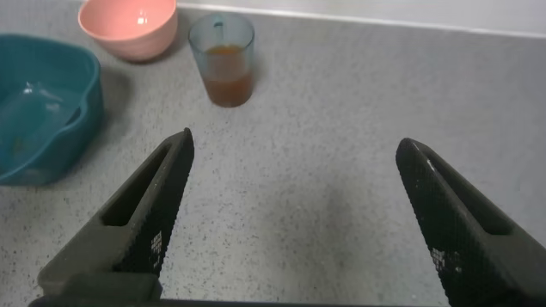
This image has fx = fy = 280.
In this image, the depth of the spot at [28, 104] is roughly 415 millimetres.
The camera is separated from the spot at [217, 218] by 341 millimetres.
Between the spot at [94, 109] and the spot at [278, 25], the one closer to the camera is the spot at [94, 109].
In camera coordinates, the spot at [353, 248] has a depth of 327 millimetres.
Measured from the camera, the spot at [351, 25] is 537 millimetres away.
The scene depth at the spot at [22, 267] is 307 millimetres.
Taking depth into account, the spot at [94, 109] and the spot at [217, 218] are 209 millimetres apart.
